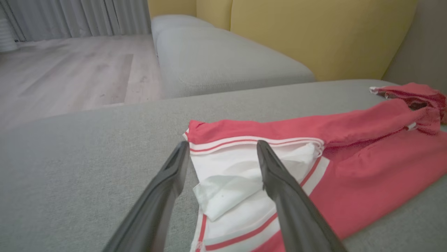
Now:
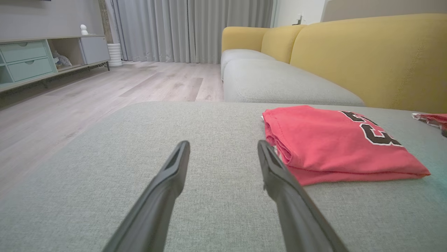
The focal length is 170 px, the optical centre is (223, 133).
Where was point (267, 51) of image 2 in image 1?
[203, 16]
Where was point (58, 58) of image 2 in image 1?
out of view
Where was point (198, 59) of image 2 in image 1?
[123, 30]
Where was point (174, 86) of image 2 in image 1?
[96, 69]
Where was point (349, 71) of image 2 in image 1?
[294, 38]
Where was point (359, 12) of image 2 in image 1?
out of view
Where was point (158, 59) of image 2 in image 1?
[69, 35]
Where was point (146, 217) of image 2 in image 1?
on the gripper
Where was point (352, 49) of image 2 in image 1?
[295, 13]
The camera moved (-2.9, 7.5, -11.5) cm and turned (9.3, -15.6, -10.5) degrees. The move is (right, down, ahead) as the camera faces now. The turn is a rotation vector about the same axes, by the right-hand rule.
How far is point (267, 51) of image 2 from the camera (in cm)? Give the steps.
Match in image 1: (203, 16)
Lens distortion: small
With the camera's turn undone = (203, 16) rotated by (-9.3, 15.6, 10.5) degrees = (267, 54)
Disparity in y = 54 - 51 = 3 px, too small to triangulate
Depth by eye ≈ 217.5 cm
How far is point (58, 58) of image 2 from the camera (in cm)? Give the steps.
Match in image 1: out of view, so can't triangulate
Depth by eye ≈ 173.5 cm
